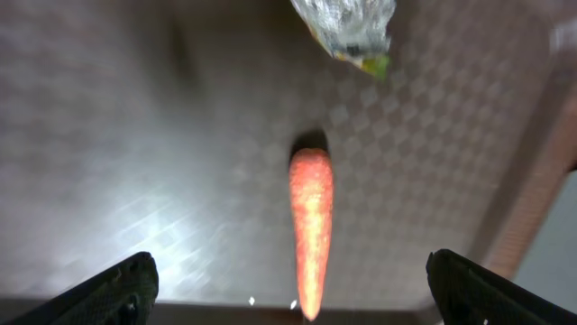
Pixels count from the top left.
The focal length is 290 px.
Tool tip moves 0.19 m along its heading. Still short of the orange carrot at (310,229) afterwards?
A. No
B. Yes
=> A
Figure out the distance from the fingertips to the foil wrapper at (347,27).
A. 0.11 m
B. 0.03 m
C. 0.05 m
=> A
You're trying to reach the orange carrot at (310,229). Move left or right?
A. right
B. left
=> A
